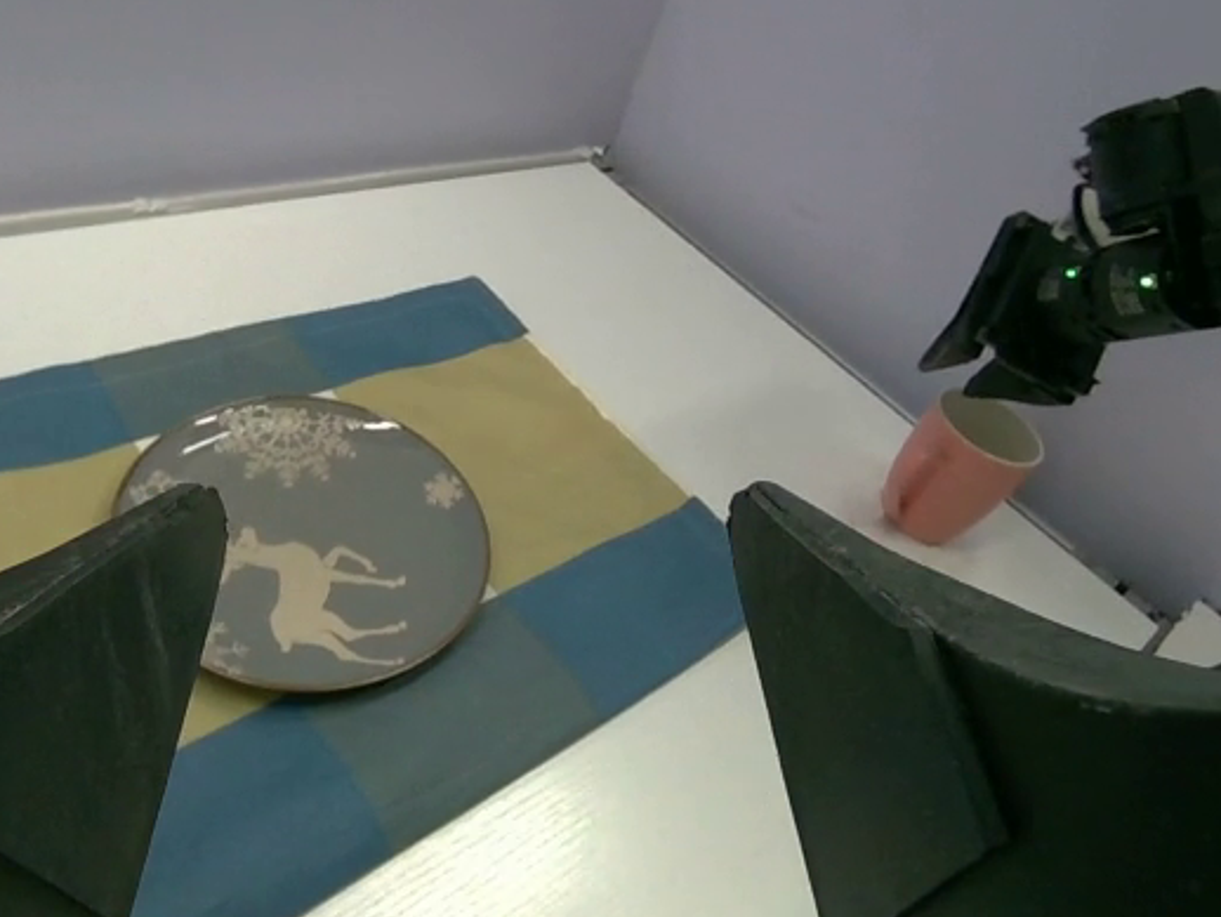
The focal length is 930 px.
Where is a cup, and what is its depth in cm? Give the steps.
Position in the image: (969, 449)
Endpoints: (913, 432), (995, 503)
Size in pixels = √((995 - 913)² + (503 - 432)²) = 108 px
True size ≈ 7.3 cm
Depth = focal length × true size / size in pixels = 930 × 7.3 / 108 = 62.9 cm
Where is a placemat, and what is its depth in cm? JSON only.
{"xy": [295, 795], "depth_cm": 42.4}
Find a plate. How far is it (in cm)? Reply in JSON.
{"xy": [357, 559], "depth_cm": 53.2}
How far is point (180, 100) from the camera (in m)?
0.718
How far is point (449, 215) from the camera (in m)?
0.857
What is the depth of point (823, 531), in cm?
11.3
